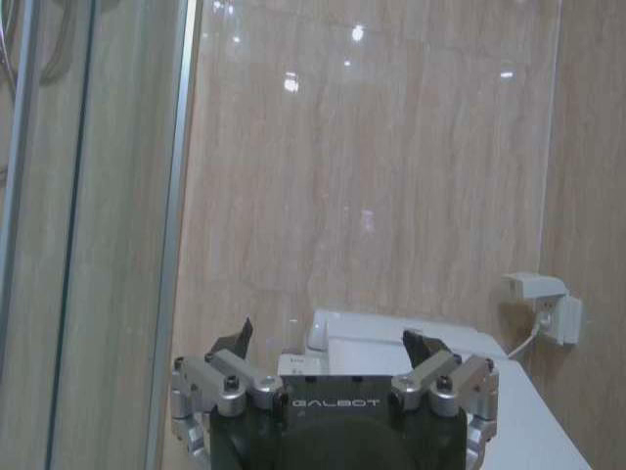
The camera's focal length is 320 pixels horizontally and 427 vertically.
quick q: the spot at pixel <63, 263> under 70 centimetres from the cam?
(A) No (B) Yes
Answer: (B)
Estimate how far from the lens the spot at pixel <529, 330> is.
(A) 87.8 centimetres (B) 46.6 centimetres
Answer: (A)
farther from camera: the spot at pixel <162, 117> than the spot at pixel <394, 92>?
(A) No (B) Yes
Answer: (A)
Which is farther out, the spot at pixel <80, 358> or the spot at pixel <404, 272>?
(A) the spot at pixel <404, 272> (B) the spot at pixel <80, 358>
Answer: (A)
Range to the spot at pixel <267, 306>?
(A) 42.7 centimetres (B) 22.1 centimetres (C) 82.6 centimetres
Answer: (C)
